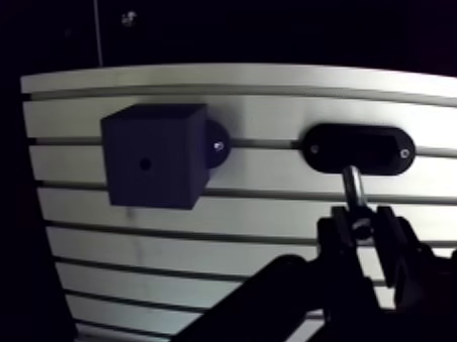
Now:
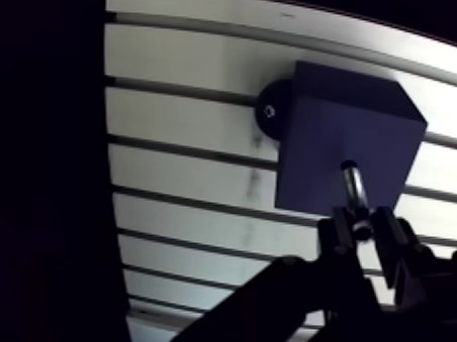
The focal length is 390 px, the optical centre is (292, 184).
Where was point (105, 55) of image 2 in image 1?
[26, 124]
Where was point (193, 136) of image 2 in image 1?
[86, 174]
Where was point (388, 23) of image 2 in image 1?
[189, 61]
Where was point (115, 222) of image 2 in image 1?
[51, 251]
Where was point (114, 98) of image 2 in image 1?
[36, 153]
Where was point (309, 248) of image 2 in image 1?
[189, 259]
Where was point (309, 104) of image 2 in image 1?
[110, 124]
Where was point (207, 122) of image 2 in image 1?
[92, 162]
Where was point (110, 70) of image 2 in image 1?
[31, 133]
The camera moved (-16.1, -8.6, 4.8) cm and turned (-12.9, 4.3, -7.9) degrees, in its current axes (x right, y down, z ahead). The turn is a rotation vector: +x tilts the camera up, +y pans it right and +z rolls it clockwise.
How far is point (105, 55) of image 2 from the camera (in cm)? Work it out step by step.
Same point in image 1: (26, 124)
Lens distortion: too large to triangulate
Depth ≈ 25.2 cm
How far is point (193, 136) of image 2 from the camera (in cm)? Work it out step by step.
Same point in image 1: (86, 174)
Lens distortion: too large to triangulate
Depth ≈ 29.0 cm
